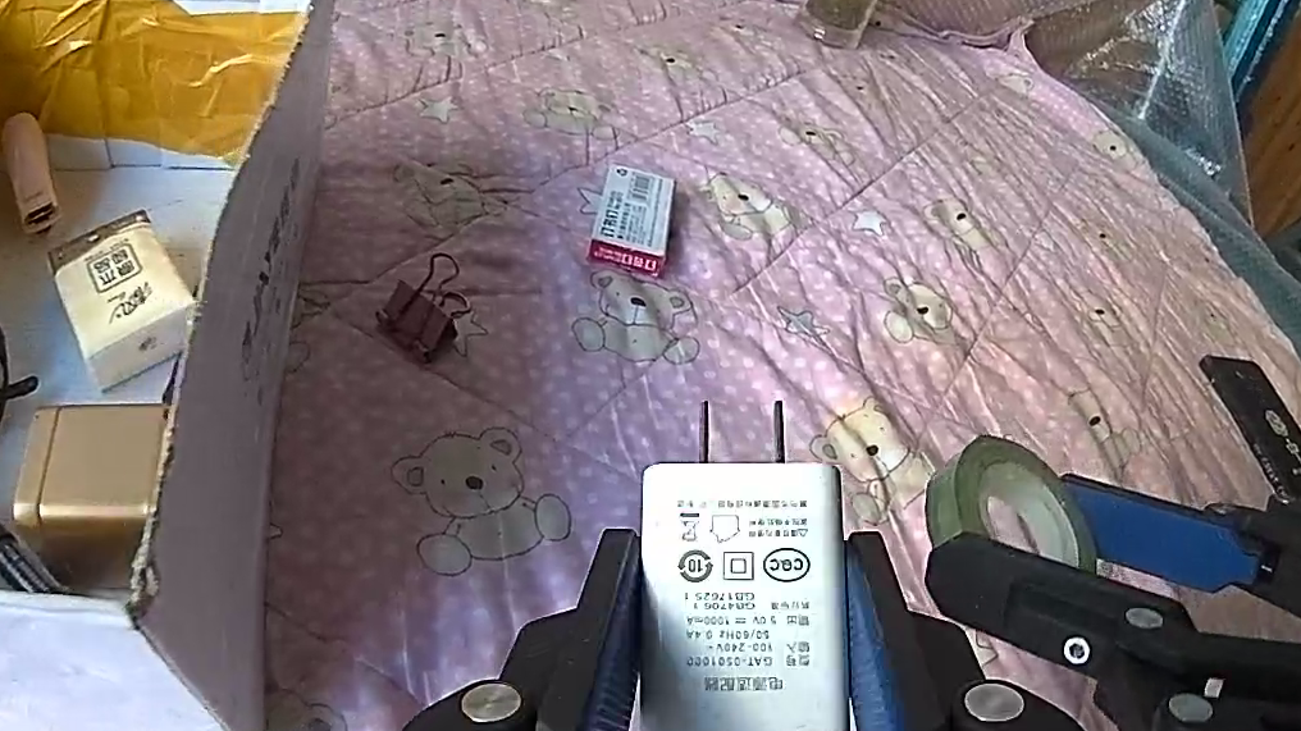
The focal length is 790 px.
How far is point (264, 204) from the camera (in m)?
0.207
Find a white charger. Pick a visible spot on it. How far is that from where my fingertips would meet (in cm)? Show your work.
Where the fingertips would meet: at (738, 554), depth ≈ 13.1 cm
White charger: at (744, 602), depth ≈ 10.9 cm
Forward = object depth - fingertip depth = 10.9 - 13.1 = -2.2 cm
Right of the fingertips ≈ 0.1 cm
Down from the fingertips ≈ 0.1 cm
Straight-line distance = √(forward² + right² + down²) = √((-2.2)² + 0.1² + 0.1²) = 2.2 cm
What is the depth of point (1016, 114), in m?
0.768
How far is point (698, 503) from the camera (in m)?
0.114
